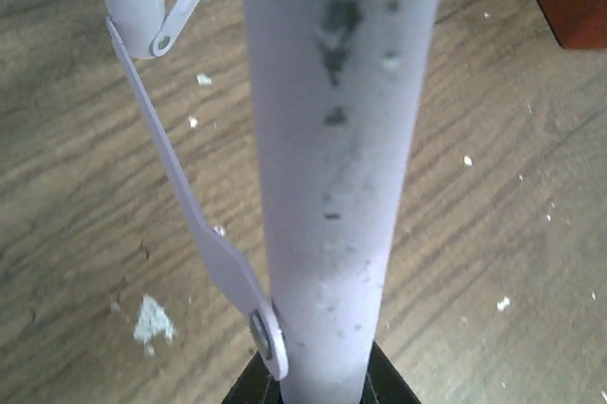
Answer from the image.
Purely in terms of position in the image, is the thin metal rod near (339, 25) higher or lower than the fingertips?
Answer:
Higher.
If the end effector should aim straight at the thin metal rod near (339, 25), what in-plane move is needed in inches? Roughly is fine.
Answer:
Right by 0 inches and up by 3 inches.
